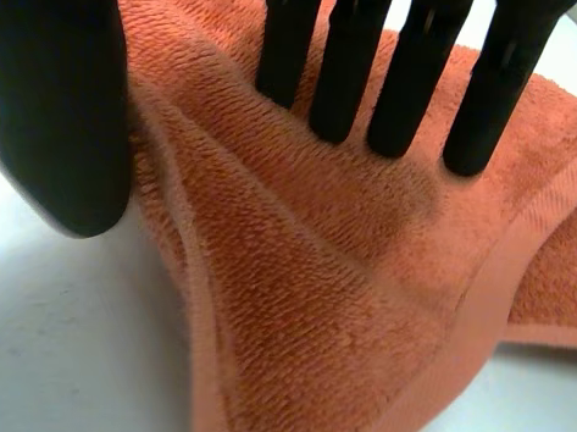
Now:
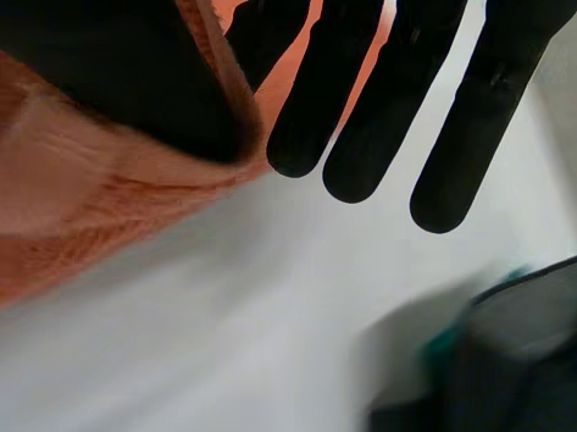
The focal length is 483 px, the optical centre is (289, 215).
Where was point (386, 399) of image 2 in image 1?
out of view
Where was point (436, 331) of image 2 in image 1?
out of view
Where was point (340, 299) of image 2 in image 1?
out of view
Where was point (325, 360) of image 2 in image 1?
out of view
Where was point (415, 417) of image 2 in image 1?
out of view
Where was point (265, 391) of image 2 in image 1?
out of view
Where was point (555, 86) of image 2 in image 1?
out of view
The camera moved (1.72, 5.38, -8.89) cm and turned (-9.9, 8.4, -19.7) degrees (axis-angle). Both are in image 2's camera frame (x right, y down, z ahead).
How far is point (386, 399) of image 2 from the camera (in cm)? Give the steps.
Match in image 1: out of view, so can't triangulate
Estimated depth ~ 27.2 cm
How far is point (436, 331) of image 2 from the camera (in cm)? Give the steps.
Match in image 1: out of view, so can't triangulate
Estimated depth ~ 32.0 cm
